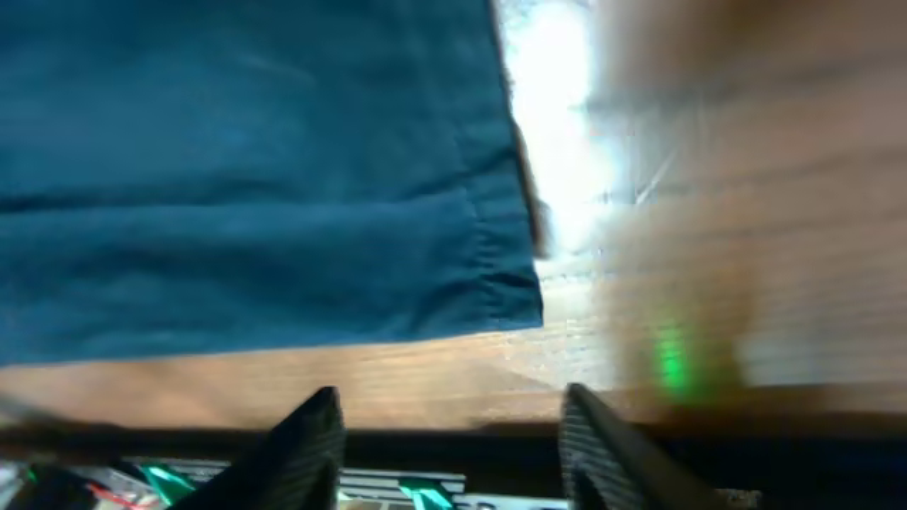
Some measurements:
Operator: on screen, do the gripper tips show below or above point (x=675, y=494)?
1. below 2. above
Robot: 2.
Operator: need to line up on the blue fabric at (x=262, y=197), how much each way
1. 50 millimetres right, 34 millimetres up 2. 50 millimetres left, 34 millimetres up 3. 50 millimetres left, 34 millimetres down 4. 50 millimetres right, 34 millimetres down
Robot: 2.
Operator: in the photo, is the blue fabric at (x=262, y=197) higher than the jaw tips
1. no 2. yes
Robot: 2.
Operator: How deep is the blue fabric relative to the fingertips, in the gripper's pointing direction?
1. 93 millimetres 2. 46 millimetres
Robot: 2.
